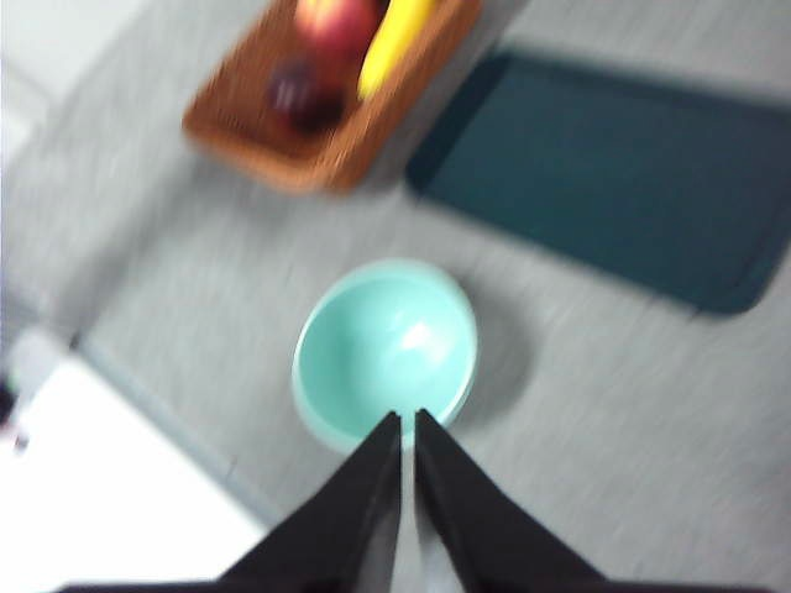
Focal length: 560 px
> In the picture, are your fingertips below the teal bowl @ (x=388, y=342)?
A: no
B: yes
B
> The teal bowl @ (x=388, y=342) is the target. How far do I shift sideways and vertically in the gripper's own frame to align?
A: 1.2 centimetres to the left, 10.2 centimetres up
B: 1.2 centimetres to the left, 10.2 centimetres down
B
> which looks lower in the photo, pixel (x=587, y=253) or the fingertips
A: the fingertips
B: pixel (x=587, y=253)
A
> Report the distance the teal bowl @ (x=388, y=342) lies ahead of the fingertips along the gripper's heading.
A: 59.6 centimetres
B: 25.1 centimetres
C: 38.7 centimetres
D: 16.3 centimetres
B
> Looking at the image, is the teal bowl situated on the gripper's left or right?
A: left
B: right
A
